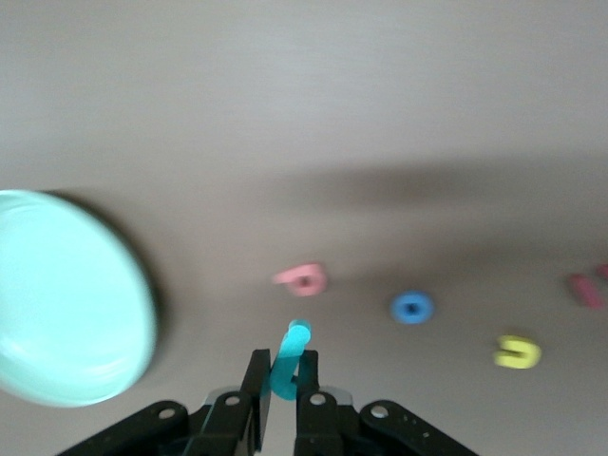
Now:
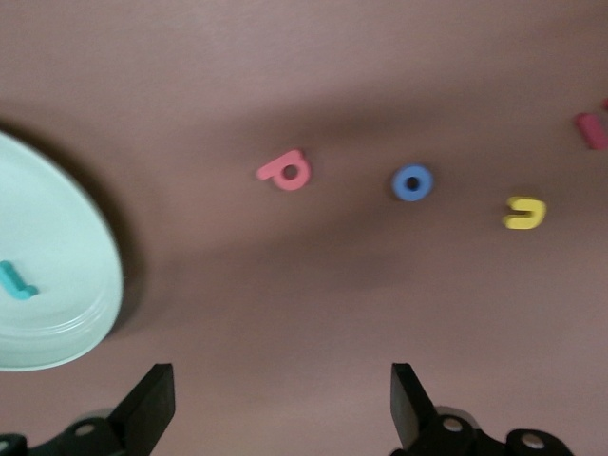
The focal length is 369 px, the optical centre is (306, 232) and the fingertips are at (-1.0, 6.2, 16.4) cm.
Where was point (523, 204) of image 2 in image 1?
[517, 345]
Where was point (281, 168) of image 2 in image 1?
[297, 277]
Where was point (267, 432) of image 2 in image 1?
out of view
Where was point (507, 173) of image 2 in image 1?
[503, 314]
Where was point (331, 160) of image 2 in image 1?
[344, 276]
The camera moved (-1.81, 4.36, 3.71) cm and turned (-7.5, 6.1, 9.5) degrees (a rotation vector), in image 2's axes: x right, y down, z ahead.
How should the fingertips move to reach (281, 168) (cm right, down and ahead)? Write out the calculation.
Same point in image 1: (297, 277)
Lens distortion: small
With the camera's turn undone = (297, 277) rotated by (7.5, -6.1, -9.5) degrees = (261, 233)
Shift in y = 233 − 168 = 65 px
Pixels from centre = 233 − 232 = 1 px
Depth = (focal length × move down − pixels from centre × move ahead) ÷ shift = (369 × 4.36 − 1 × 3.71) ÷ 65 = (1608.84 − 3.71) ÷ 65 = 1605.13 ÷ 65 = 24.7 cm
Right of the camera = (x − centre x) × depth ÷ focal length = (281 − 306) × 24.7 ÷ 369 = -1.7 cm
Down from the camera = (y − centre y) × depth ÷ focal length = (168 − 232) × 24.7 ÷ 369 = -4.3 cm
Offset = (right, down, depth) − fingertips = (-1.7, -4.3, 24.7) − (-1.0, 6.2, 16.4) = (-0.7, -10.5, 8.3) cm
Would closing now pinch that exact spot? no
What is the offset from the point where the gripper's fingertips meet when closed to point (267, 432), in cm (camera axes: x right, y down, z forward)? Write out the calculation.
Same point in image 1: out of view, so can't triangulate
Depth ≈ 36.1 cm
Right of the camera ≈ -3.9 cm
Down from the camera ≈ 19.8 cm
Offset = (right, down, depth) − fingertips = (-3.9, 19.8, 36.1) − (-1.0, 6.2, 16.4) = (-2.9, 13.6, 19.7) cm
Would closing now pinch that exact spot? no
